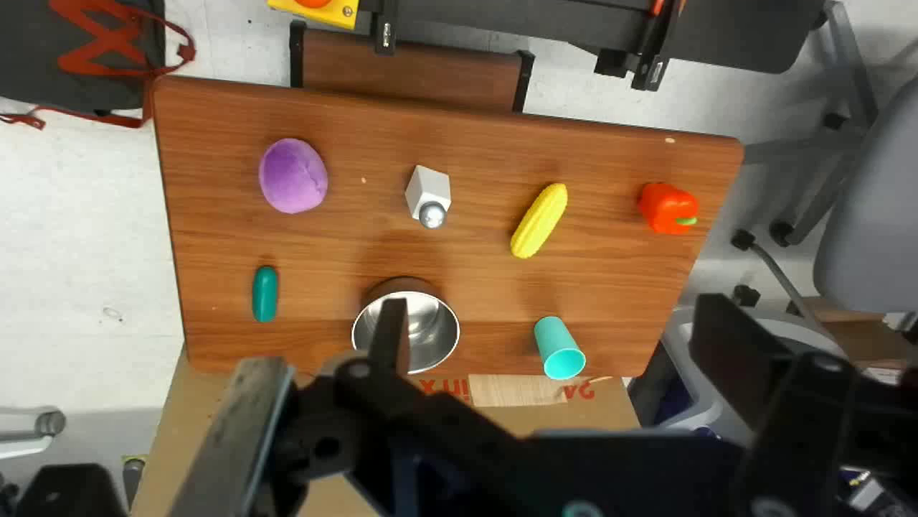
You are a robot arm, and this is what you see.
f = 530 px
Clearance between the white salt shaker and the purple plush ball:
7.8 centimeters
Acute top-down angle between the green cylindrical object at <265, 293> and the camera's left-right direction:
80 deg
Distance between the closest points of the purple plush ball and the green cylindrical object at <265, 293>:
10.3 centimeters
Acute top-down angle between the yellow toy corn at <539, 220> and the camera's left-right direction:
61 deg
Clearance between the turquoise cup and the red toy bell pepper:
16.2 centimeters
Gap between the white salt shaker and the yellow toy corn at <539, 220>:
9.5 centimeters
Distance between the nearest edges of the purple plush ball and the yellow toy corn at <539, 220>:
20.6 centimeters
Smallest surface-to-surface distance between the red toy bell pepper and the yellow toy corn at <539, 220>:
8.9 centimeters
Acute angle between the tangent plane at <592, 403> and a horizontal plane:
77 deg
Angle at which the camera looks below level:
55 deg
